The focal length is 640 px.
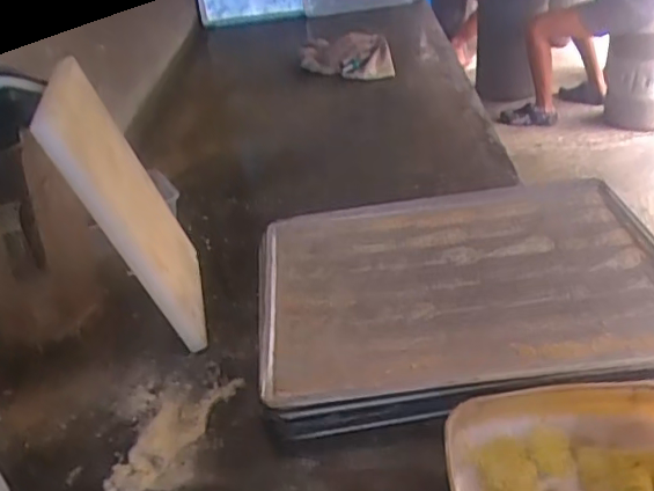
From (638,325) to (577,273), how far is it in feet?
0.33

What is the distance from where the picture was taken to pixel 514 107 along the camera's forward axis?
2.81 m

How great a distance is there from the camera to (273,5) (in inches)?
84.38

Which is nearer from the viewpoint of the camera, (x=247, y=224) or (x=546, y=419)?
(x=546, y=419)

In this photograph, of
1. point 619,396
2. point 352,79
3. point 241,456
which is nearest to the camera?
point 619,396

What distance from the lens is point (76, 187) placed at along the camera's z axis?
0.60m

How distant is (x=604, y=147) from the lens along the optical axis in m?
2.55

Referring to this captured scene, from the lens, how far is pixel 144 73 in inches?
54.07

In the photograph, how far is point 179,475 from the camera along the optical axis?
0.59 m

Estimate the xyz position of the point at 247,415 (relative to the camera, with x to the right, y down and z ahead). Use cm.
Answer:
(-7.9, 16.7, 63.6)

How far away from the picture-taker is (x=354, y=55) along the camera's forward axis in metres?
1.48

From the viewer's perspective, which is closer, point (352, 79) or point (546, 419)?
point (546, 419)

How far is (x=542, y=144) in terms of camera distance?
8.676 ft

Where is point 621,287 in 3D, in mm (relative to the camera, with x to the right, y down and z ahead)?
(317, 46, 694)

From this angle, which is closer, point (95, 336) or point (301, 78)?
point (95, 336)

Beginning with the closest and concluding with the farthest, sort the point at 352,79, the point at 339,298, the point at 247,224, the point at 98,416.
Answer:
the point at 98,416 < the point at 339,298 < the point at 247,224 < the point at 352,79

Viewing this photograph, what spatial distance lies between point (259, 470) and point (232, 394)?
105 millimetres

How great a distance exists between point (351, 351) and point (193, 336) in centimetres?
18.9

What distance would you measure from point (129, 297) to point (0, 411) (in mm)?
192

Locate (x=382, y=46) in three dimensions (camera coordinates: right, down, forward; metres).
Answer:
(0.127, -0.455, 1.475)

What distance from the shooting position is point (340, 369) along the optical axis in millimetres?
628

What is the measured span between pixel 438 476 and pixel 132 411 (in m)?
0.32

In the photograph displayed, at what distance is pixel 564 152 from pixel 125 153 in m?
2.19
